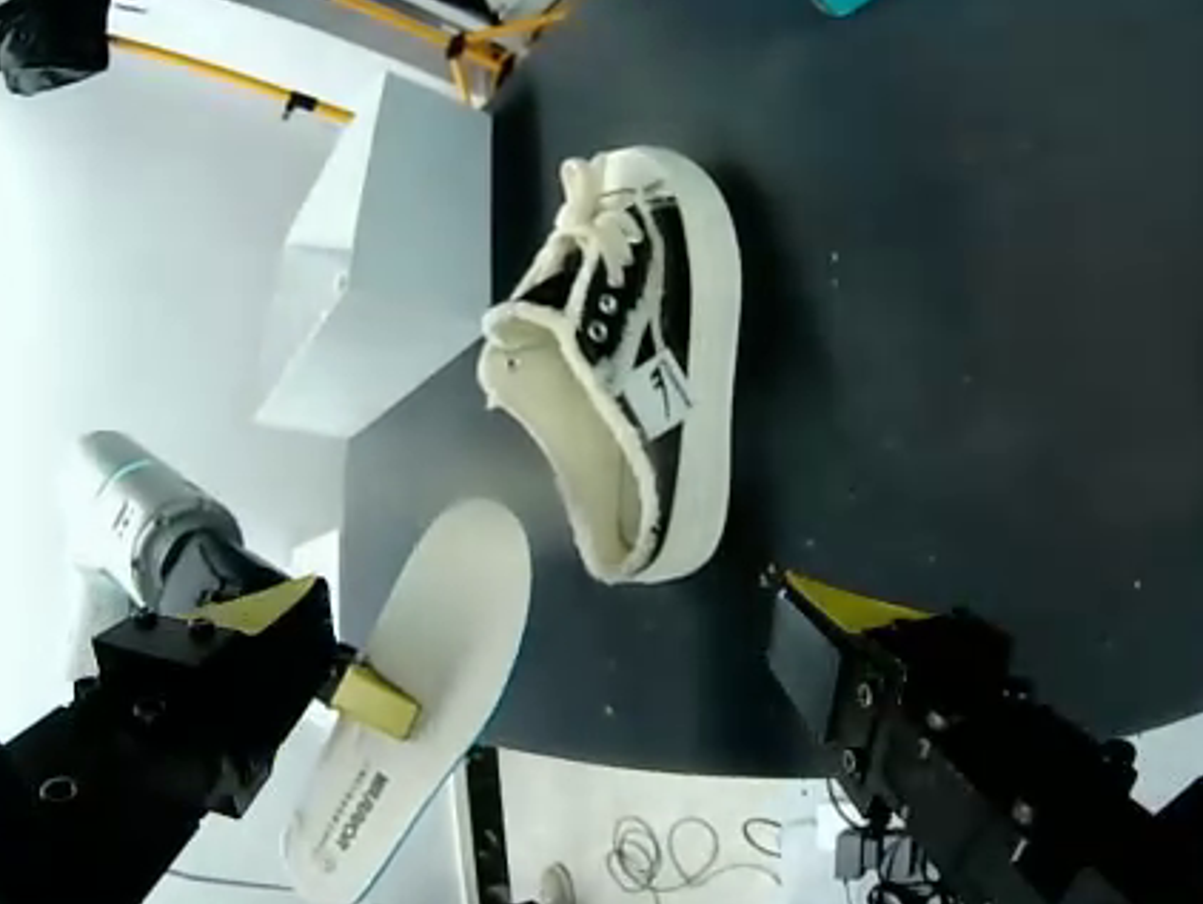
[INFO] width of the shoe at [605, 355] in scene: 13.7 cm.
[INFO] the shoe at [605, 355] distance from lens: 28.1 cm.
